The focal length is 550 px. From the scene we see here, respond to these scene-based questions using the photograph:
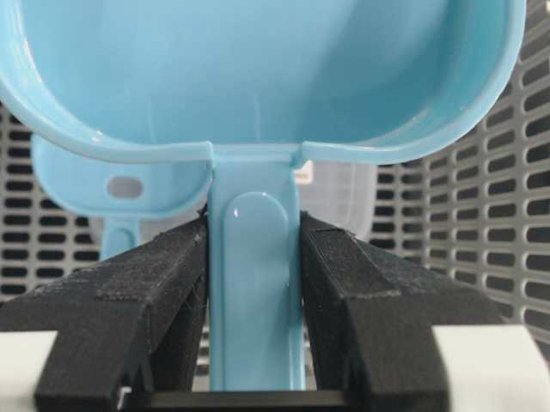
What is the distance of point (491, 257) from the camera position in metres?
0.373

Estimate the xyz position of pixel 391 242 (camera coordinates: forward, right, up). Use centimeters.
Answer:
(47.4, 11.0, -3.5)

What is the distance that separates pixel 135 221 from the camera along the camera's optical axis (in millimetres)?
373

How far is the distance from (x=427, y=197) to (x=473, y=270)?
86 mm

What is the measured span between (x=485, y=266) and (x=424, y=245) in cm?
8.0

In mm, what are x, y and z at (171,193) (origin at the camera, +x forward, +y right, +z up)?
(386, -66, 6)

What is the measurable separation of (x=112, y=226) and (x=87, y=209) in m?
0.024

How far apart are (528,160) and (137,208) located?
0.262 meters

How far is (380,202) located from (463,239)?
8.8 cm

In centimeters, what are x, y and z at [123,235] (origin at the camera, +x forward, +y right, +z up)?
(36.6, -9.5, -2.2)

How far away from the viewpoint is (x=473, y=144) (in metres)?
0.402

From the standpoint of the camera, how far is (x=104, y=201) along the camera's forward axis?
1.249ft

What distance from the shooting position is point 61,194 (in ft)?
1.241

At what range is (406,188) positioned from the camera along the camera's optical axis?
1.561 ft

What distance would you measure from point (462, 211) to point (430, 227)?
0.043 metres

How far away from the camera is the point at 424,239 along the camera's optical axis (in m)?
0.453

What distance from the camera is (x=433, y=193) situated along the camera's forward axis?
0.445 m

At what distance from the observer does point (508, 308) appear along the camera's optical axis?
1.155 feet
